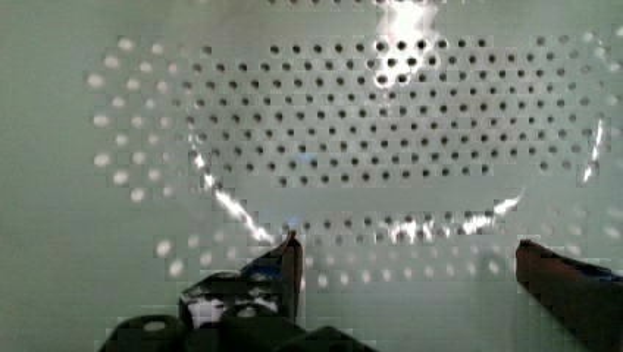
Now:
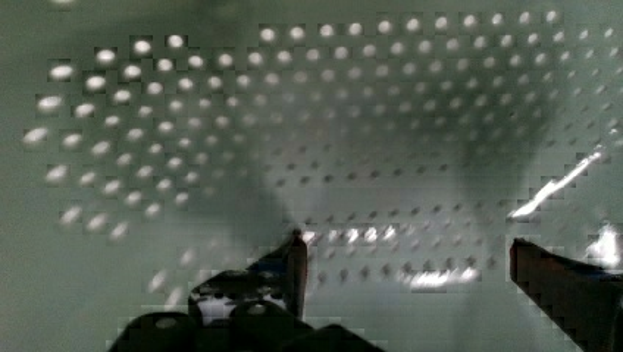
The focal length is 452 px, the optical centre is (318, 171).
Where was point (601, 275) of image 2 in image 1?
on the gripper
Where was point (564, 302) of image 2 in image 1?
on the gripper
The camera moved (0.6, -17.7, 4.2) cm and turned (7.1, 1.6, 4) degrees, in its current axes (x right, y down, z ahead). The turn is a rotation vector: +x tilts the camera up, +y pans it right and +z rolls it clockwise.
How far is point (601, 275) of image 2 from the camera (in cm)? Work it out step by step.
Same point in image 1: it moves with the camera, so can't triangulate
Depth by eye ~ 12.9 cm
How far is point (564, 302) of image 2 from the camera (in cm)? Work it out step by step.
Same point in image 1: it moves with the camera, so can't triangulate
Depth by eye ~ 13.8 cm
